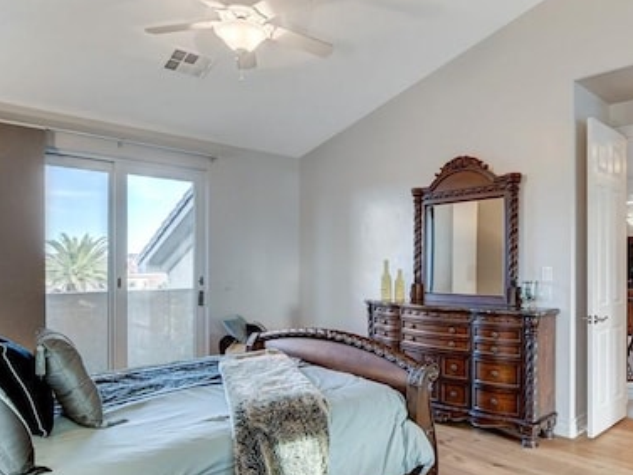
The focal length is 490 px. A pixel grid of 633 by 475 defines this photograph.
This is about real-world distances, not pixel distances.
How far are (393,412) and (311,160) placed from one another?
163 inches

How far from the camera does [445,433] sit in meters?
3.65

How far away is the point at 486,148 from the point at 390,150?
1.16 metres

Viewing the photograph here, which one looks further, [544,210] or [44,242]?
[44,242]

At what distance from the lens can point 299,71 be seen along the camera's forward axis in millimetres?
4410

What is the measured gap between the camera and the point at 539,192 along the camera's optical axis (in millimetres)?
3718

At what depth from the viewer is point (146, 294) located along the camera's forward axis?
16.5ft

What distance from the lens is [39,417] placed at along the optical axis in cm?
194

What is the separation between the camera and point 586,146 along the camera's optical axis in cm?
351

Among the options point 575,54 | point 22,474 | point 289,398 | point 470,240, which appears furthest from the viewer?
point 470,240

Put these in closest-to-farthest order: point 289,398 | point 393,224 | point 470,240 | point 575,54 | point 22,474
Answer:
point 22,474, point 289,398, point 575,54, point 470,240, point 393,224

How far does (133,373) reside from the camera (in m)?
2.93

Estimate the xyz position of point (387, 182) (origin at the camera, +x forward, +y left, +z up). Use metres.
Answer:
(5.05, -0.75, 0.57)

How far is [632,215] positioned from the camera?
8891mm

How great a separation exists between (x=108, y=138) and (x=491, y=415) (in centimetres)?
406

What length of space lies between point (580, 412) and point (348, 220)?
301cm

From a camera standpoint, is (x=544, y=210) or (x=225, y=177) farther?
(x=225, y=177)

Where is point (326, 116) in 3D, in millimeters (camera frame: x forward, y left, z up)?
(5249, -138, 1257)

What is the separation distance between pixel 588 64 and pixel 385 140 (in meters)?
2.10

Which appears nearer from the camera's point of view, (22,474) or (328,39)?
(22,474)

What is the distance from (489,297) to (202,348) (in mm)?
2996

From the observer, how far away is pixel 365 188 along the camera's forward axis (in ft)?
17.3

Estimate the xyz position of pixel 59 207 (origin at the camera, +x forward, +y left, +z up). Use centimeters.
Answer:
(460, 216, 25)
